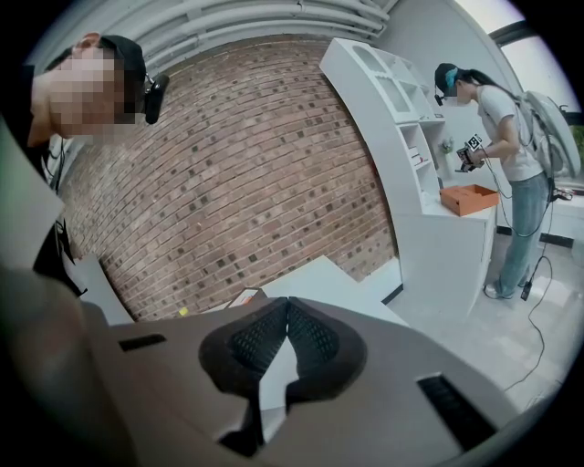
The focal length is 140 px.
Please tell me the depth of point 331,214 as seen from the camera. 82.9cm
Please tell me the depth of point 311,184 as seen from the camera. 78.2cm
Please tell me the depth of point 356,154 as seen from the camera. 81.0cm
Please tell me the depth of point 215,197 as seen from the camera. 69.6cm
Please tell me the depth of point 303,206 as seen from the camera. 78.9cm
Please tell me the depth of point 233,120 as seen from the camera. 64.7cm
